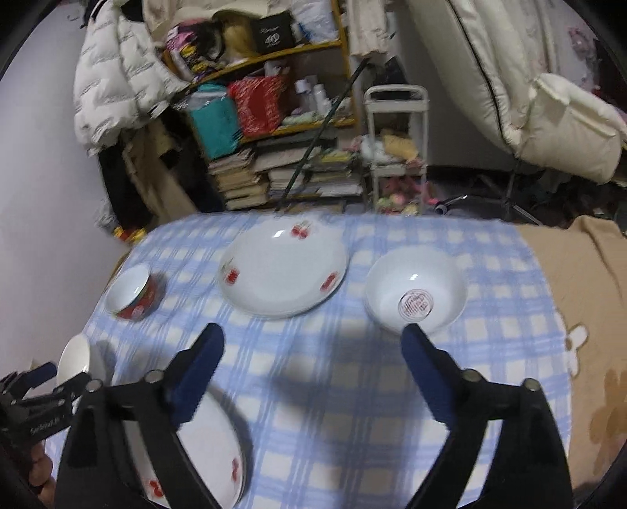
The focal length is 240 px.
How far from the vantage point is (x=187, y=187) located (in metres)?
1.006

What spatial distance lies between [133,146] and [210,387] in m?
1.032

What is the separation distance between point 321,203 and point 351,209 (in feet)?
0.460

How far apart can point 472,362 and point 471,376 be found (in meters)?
0.194

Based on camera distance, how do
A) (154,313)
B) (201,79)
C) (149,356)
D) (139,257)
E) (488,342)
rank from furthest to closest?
(201,79), (139,257), (154,313), (149,356), (488,342)

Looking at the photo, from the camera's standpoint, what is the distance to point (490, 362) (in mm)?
192

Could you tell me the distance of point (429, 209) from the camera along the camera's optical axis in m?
0.978

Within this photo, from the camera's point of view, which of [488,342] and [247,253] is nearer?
[488,342]

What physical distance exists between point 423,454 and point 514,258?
29.9 cm

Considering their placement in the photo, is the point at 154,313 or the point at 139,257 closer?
the point at 154,313

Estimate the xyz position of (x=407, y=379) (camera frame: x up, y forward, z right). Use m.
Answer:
(-0.123, 0.214, 0.097)

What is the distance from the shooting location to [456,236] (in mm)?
328

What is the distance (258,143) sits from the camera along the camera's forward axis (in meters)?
0.930

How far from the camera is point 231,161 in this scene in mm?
921

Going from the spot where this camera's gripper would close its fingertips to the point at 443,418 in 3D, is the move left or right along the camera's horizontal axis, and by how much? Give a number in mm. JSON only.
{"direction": "right", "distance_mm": 41}

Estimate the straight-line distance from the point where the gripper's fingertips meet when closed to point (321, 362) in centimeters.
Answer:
13.7

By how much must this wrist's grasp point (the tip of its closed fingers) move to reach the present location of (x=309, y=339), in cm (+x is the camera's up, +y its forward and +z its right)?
(-5.3, 13.5, -0.5)

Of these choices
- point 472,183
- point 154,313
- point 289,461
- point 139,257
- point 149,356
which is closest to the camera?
point 289,461

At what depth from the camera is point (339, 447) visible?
0.596 feet

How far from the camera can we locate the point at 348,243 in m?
0.360

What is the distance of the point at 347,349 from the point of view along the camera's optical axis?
0.250 m

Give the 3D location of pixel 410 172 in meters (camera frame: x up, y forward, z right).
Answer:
(0.297, 0.727, 0.329)

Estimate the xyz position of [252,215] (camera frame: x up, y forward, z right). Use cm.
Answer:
(9.3, 48.1, -12.5)

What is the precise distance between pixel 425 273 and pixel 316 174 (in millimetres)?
847

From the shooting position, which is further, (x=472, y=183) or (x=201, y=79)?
(x=472, y=183)

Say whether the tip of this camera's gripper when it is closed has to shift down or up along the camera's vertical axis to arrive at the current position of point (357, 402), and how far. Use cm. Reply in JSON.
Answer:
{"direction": "down", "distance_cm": 10.7}

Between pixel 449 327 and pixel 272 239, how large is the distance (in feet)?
0.954
